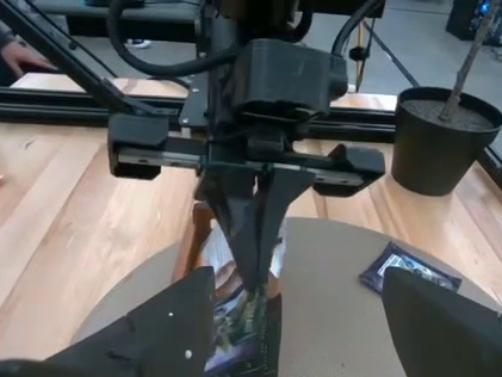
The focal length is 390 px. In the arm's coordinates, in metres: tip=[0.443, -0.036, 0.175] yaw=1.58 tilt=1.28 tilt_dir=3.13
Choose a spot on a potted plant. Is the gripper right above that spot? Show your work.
Potted plant: at (450, 124)
Spot straight below the gripper: below the picture
Gap right in the picture ≈ 0.202 m
Gap up in the picture ≈ 0.336 m
Picture right, in the arm's axes = (cos(yaw), sin(yaw)) = (cos(1.58), sin(1.58)) = (-0.009, 1.000)
Picture up, in the arm's axes = (-sin(yaw), cos(yaw)) = (-1.000, -0.009)
Move = gap right · picture right + gap up · picture up = 0.202 · (-0.009, 1.000) + 0.336 · (-1.000, -0.009) = (-0.338, 0.199) m
New position = tip + move = (0.443, -0.036) + (-0.338, 0.199) = (0.105, 0.163) m
Distance to move = √((-0.338)² + 0.199²) = 0.392 m
Lined up (within 0.02 m)? 0.392 ≥ 0.02, so no
